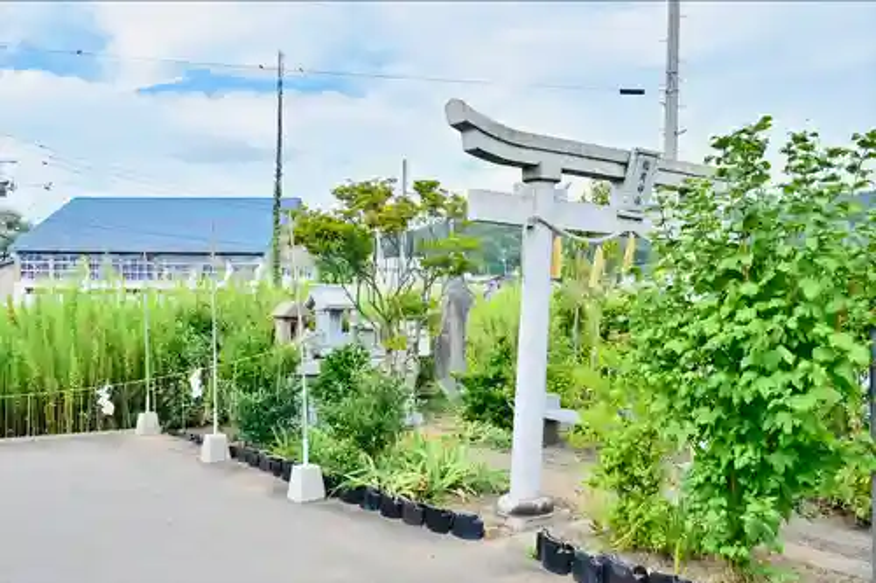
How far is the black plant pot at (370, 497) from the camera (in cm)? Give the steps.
Opposite edges: (371, 487), (371, 510)
True span ≈ 13.9 cm
Span in the image = 510 - 487 = 23 px
Focal length ≈ 830 px
Distance from the camera = focal length × true span / span in the image = 830 × 13.9 / 23 = 501.6 cm
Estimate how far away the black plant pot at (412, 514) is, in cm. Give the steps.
Opposite edges: (412, 501), (412, 525)
True span ≈ 13.2 cm
Span in the image = 525 - 501 = 24 px
Distance from the camera = focal length × true span / span in the image = 830 × 13.2 / 24 = 456.5 cm
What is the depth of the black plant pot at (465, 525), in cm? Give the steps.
Opposite edges: (451, 528), (484, 528)
True span ≈ 17.2 cm
Span in the image = 484 - 451 = 33 px
Distance from the camera = focal length × true span / span in the image = 830 × 17.2 / 33 = 432.6 cm
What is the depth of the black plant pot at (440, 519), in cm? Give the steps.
Opposite edges: (423, 519), (453, 519)
True span ≈ 15.5 cm
Span in the image = 453 - 423 = 30 px
Distance from the camera = focal length × true span / span in the image = 830 × 15.5 / 30 = 428.8 cm
